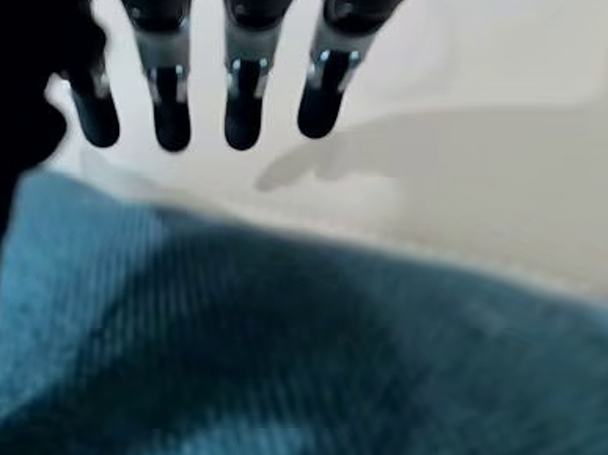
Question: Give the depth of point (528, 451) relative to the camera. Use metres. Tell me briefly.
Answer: The camera sees point (528, 451) at a depth of 0.096 m.

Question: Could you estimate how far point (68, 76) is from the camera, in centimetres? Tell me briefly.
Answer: The estimated depth of point (68, 76) from the camera is 11.1 cm.

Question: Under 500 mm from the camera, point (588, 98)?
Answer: Yes

